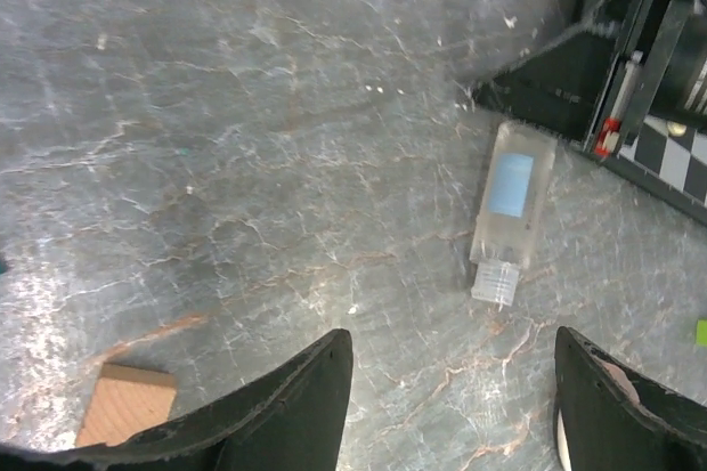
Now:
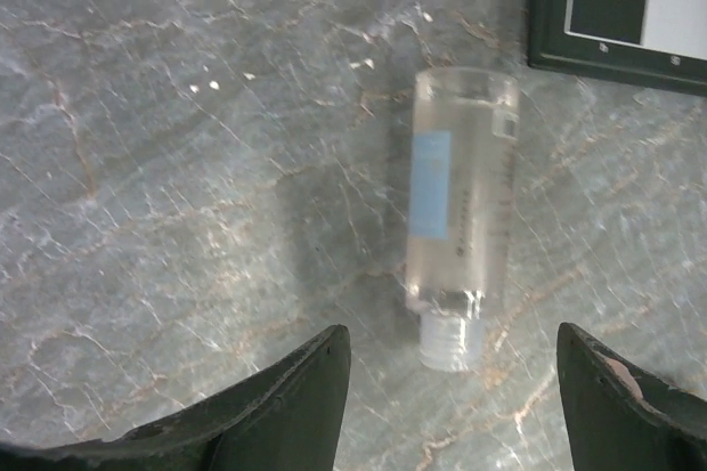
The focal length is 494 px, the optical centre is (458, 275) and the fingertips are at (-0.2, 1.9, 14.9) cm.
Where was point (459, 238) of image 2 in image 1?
[528, 219]
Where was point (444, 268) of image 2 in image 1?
[513, 235]
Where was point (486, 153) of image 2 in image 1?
[544, 176]
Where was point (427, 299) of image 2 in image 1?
[487, 254]
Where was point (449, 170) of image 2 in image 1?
[529, 177]
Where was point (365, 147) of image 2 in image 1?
[452, 155]
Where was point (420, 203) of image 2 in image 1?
[500, 193]
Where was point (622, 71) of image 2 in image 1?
[590, 154]
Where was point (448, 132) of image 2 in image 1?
[531, 157]
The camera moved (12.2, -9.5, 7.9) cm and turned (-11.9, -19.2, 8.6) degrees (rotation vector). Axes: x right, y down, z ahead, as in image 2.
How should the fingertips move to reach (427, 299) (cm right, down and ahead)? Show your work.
Same point in image 1: (487, 254)
Lens distortion: small
Corrected for the turn = (487, 254) rotated by (11.9, 19.2, -8.6) degrees = (655, 124)
Parallax in x = 655 − 427 = 228 px
Pixels from centre = 655 − 458 = 197 px
Depth = (focal length × move right − pixels from centre × move ahead) / parallax = (494 × 12.2 − 197 × 7.9) / 228 = (6026.8 − 1556.3) / 228 = 4470.5 / 228 = 19.6 cm
Right of the camera = (x − centre x) × depth / focal length = (427 − 458) × 19.6 / 494 = -1.2 cm
Down from the camera = (y − centre y) × depth / focal length = (299 − 275) × 19.6 / 494 = 1.0 cm
From the fingertips = (right, down, depth) − fingertips = (-1.2, 1.0, 19.6) − (-0.2, 1.9, 14.9) = (-1.0, -0.9, 4.7) cm
Would closing now pinch that exact spot? no
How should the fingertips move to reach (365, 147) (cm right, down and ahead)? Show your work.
Same point in image 1: (452, 155)
Lens distortion: small
Corrected for the turn = (452, 155) rotated by (11.9, 19.2, -8.6) degrees = (600, 18)
Parallax in x = 600 − 365 = 235 px
Pixels from centre = 600 − 458 = 142 px
Depth = (focal length × move right − pixels from centre × move ahead) / parallax = (494 × 12.2 − 142 × 7.9) / 235 = (6026.8 − 1121.8) / 235 = 4905 / 235 = 20.9 cm
Right of the camera = (x − centre x) × depth / focal length = (365 − 458) × 20.9 / 494 = -3.9 cm
Down from the camera = (y − centre y) × depth / focal length = (147 − 275) × 20.9 / 494 = -5.4 cm
From the fingertips = (right, down, depth) − fingertips = (-3.9, -5.4, 20.9) − (-0.2, 1.9, 14.9) = (-3.7, -7.3, 6.0) cm
Would closing now pinch that exact spot? no
